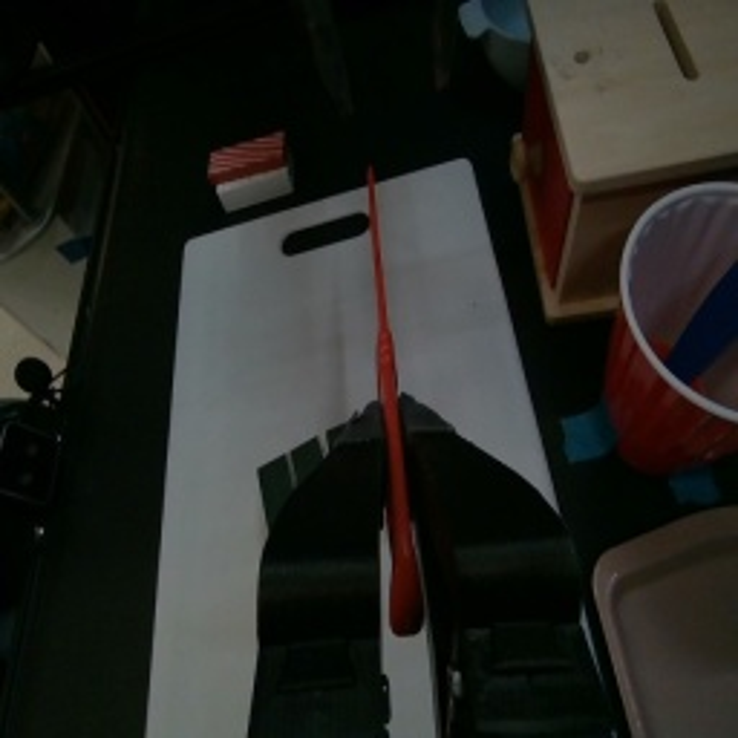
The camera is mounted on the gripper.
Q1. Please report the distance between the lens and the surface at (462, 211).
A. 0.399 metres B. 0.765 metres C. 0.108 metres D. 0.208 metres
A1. A

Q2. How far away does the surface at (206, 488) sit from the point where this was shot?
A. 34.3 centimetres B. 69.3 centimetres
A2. A

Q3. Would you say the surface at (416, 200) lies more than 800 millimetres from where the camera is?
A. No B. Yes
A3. A

